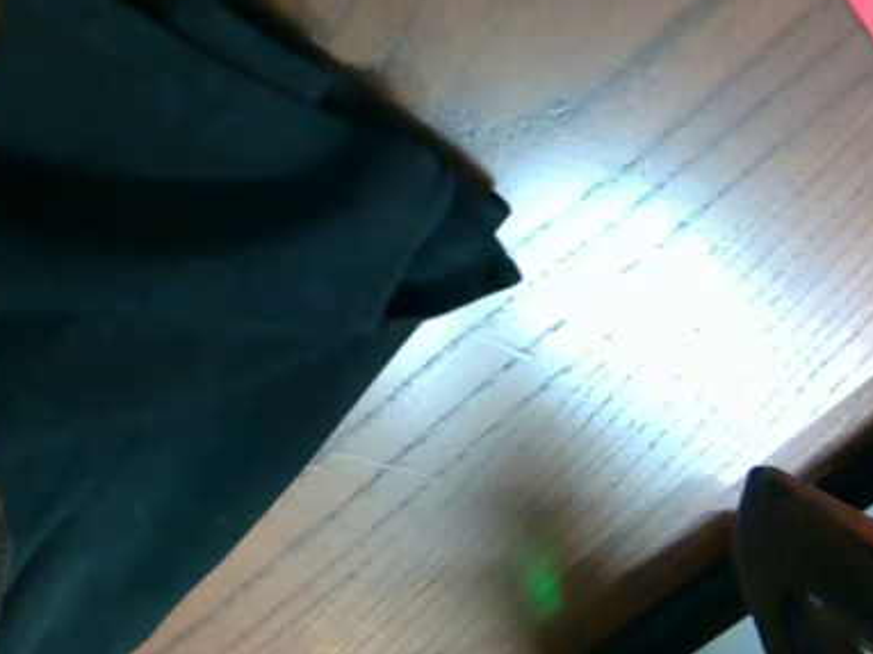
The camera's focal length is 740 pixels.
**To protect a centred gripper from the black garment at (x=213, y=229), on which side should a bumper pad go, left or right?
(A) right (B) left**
B

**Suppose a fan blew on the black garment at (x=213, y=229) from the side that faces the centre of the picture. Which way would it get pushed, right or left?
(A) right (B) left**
B

